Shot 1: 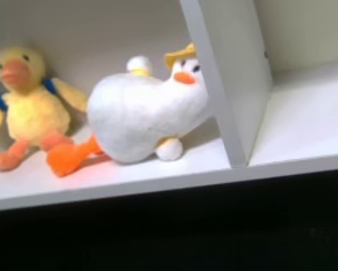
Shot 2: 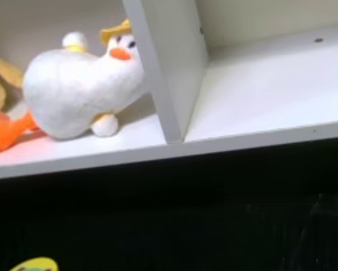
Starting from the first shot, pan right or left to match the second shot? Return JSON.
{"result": "right"}
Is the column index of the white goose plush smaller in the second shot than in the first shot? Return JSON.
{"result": "yes"}
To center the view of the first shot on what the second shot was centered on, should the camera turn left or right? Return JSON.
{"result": "right"}
